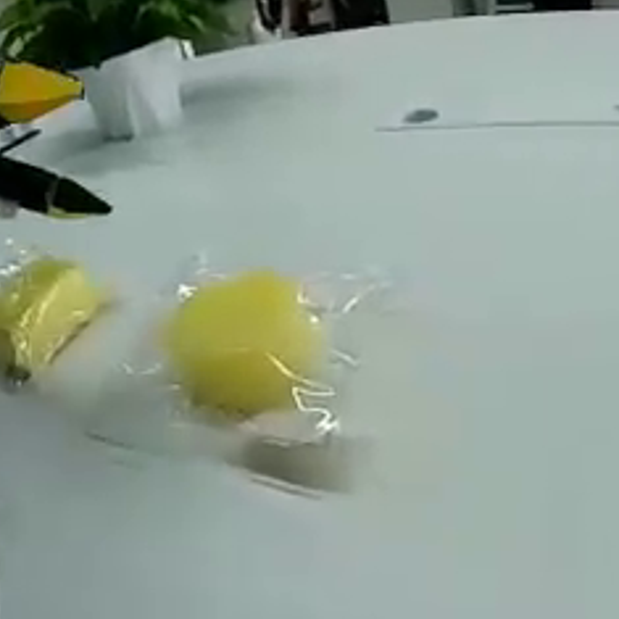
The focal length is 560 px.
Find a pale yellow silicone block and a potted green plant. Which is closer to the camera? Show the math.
Pale yellow silicone block: at (243, 341), depth ~ 26.8 cm
Potted green plant: at (109, 14), depth ~ 67.0 cm
Compare the depths: 26.8 < 67.0
Closer to the camera: pale yellow silicone block
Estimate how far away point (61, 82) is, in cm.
25.2
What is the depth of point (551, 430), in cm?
22.2
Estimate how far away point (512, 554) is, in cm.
17.7
